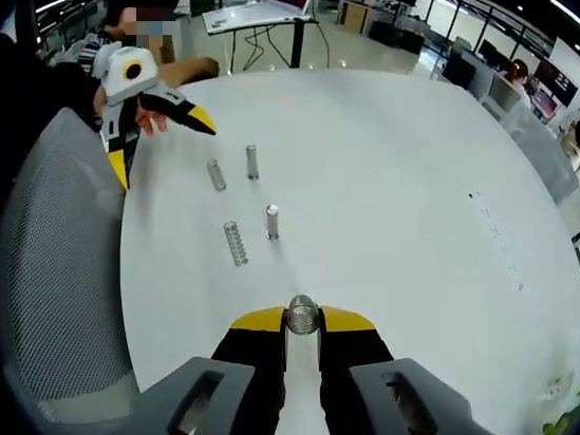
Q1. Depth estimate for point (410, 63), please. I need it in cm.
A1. Around 248.5 centimeters.

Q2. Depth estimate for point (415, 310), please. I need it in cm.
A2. That's 22.4 centimeters.

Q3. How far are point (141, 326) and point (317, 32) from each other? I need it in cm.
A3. approx 404.1 centimeters

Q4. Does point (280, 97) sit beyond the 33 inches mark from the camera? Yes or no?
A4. no

